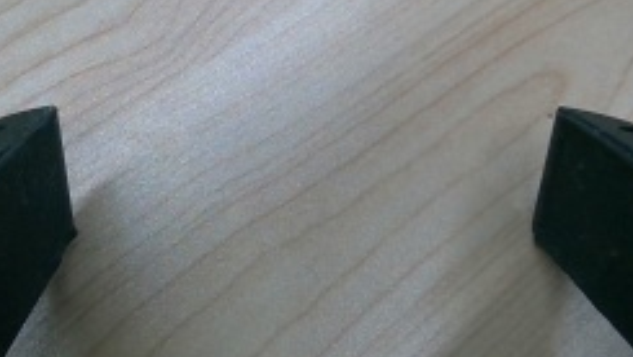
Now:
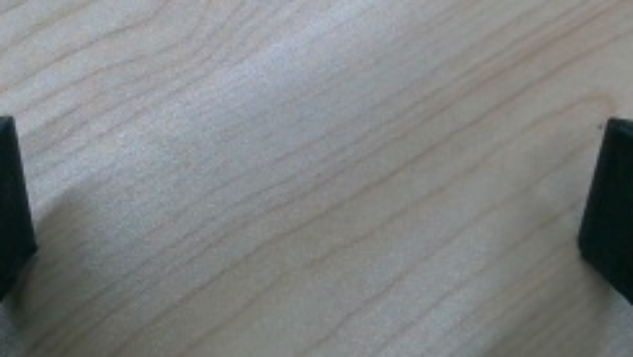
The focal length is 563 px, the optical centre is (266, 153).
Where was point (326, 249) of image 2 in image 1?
[302, 228]
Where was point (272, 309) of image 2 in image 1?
[254, 287]
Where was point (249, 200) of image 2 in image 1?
[226, 187]
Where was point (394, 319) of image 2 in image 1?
[369, 289]
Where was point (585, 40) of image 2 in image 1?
[534, 21]
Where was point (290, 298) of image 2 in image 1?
[270, 276]
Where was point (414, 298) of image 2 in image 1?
[388, 269]
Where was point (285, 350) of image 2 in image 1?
[268, 325]
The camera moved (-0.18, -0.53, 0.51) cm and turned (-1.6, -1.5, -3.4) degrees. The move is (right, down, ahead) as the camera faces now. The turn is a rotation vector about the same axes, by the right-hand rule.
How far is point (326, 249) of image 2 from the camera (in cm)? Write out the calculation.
In image 1: (302, 228)
Lens distortion: small
Corrected for the turn = (302, 228) rotated by (1.6, 1.5, 3.4) degrees = (313, 215)
Disparity in y = 215 - 249 = -34 px
Pixels from centre = 215 - 153 = 62 px
Depth = (focal length × move down - pixels from centre × move ahead) / disparity = (563 × (-0.53) - 62 × 0.51) / (-34) = (-298.39 - 31.62) / (-34) = -330.01 / (-34) = 9.7 cm
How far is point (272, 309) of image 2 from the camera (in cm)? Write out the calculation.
In image 1: (254, 287)
Lens distortion: small
Corrected for the turn = (254, 287) rotated by (1.6, 1.5, 3.4) degrees = (261, 270)
Disparity in y = 270 - 309 = -39 px
Pixels from centre = 270 - 153 = 117 px
Depth = (focal length × move down - pixels from centre × move ahead) / disparity = (563 × (-0.53) - 117 × 0.51) / (-39) = (-298.39 - 59.67) / (-39) = -358.06 / (-39) = 9.2 cm
